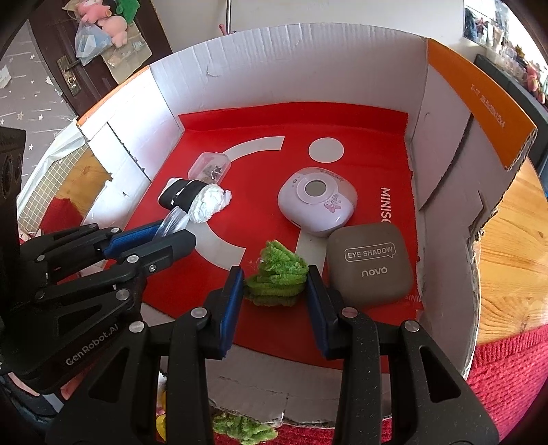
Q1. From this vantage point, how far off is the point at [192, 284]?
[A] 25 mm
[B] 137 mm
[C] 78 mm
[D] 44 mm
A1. [B] 137 mm

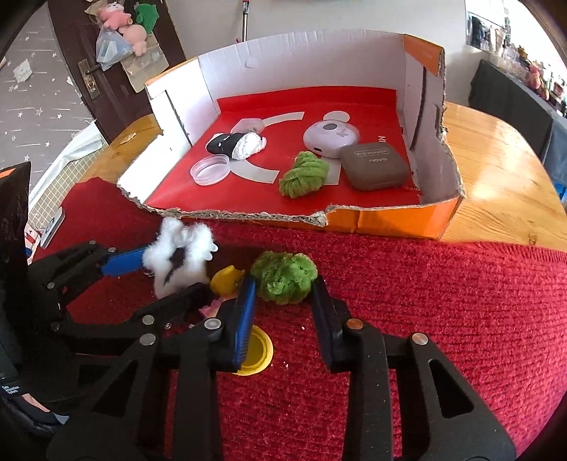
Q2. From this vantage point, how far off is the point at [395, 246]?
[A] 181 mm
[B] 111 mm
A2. [B] 111 mm

